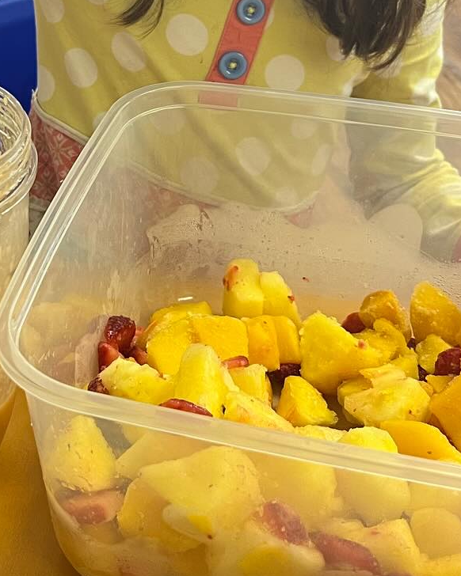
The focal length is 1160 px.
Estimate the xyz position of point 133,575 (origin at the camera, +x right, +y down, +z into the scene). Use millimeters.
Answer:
(-42, 121, 508)

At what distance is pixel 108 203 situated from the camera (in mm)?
667

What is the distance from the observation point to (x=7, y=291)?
508mm

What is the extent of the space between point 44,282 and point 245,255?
234 mm

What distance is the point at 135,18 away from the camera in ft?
3.17

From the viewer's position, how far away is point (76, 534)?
0.51m

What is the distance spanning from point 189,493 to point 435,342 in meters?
0.23

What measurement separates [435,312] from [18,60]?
2.10ft

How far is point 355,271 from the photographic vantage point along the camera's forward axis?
2.45 ft

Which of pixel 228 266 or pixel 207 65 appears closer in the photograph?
pixel 228 266

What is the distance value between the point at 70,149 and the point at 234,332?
1.52ft

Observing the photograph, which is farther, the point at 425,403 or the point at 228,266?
the point at 228,266

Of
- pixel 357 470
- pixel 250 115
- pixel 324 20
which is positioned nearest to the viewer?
pixel 357 470

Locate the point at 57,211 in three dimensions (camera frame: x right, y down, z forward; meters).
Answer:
(-0.08, -0.04, 0.57)

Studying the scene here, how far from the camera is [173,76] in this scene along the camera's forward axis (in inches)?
38.8

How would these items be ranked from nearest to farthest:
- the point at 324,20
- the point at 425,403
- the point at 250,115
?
the point at 425,403 → the point at 250,115 → the point at 324,20

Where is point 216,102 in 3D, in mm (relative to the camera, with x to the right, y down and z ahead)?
(-8, -115, 714)

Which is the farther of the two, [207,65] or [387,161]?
[207,65]

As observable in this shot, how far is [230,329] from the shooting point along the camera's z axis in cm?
61

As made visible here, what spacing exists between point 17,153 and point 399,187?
298mm

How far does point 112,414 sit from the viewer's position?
463 millimetres

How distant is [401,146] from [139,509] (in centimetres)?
34

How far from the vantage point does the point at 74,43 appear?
1008 mm
